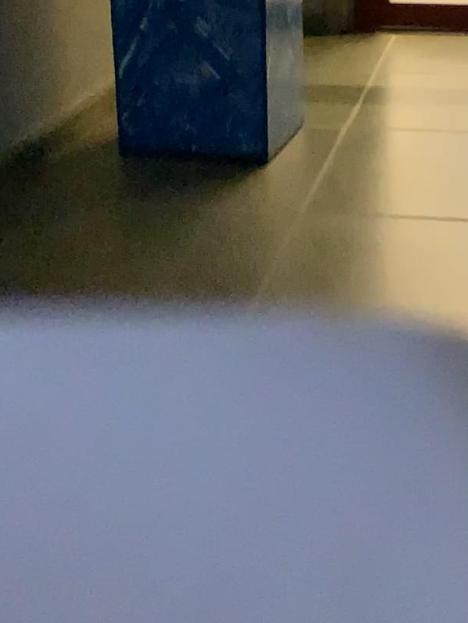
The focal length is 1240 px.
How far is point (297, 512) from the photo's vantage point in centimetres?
161

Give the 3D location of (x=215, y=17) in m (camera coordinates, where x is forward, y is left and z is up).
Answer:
(2.72, 0.04, 0.65)

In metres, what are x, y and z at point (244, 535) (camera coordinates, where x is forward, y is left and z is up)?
(1.60, -0.02, -0.28)

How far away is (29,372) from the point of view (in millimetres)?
1873

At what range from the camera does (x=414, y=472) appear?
5.40 feet

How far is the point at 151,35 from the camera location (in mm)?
2770

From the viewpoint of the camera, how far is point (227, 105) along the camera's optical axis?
9.15ft

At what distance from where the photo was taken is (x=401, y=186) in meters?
2.66

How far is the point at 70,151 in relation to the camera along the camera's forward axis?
2.95 m

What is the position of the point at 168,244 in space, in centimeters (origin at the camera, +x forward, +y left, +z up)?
(239, 12, 13)

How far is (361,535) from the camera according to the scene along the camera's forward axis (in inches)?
62.2

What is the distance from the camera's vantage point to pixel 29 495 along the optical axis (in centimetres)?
168

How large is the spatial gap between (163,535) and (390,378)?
42cm
